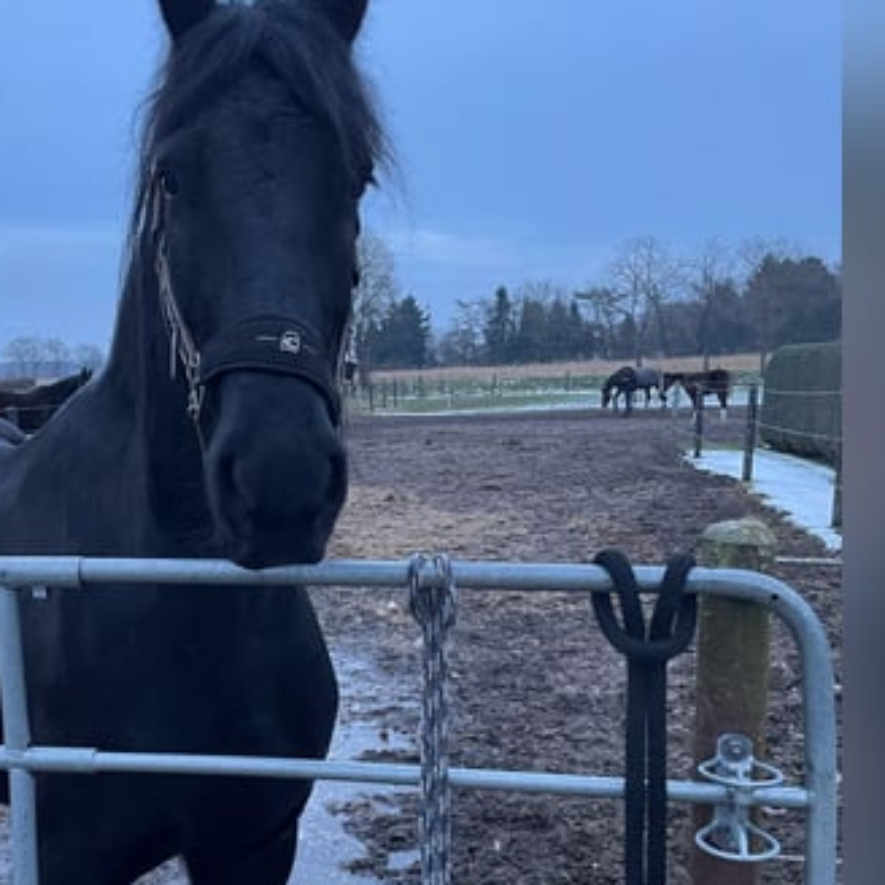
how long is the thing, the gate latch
16 centimetres
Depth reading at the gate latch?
164 centimetres
